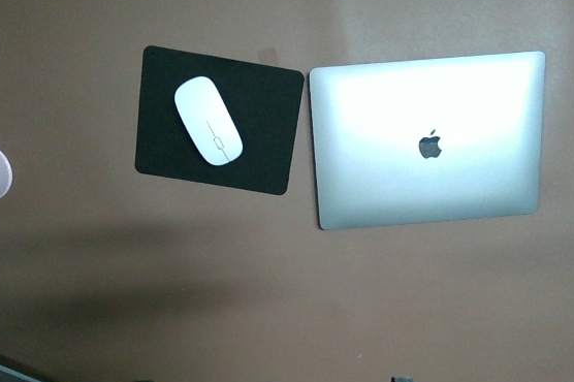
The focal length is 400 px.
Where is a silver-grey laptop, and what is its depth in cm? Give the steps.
Pixel: (422, 139)
Opposite edges: (315, 149), (540, 132)
Span in pixels = sqrt((540 - 315)**2 + (149 - 132)**2) = 226 px
True span ~ 30.2 cm
Depth = focal length * true span / span in pixels = 400 * 30.2 / 226 = 53.5 cm
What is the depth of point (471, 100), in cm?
51.8
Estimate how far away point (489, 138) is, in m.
0.53
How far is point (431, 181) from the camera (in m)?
0.54
